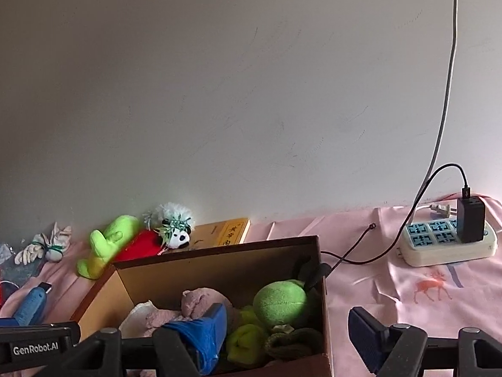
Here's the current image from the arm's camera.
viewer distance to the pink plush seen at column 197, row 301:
33.4cm.
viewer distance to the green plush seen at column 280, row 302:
29.6cm.
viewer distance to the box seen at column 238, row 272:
43.4cm.
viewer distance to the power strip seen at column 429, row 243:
47.1cm.
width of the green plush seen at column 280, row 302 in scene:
5.3cm.
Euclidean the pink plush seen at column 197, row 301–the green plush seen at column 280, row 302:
10.1cm.
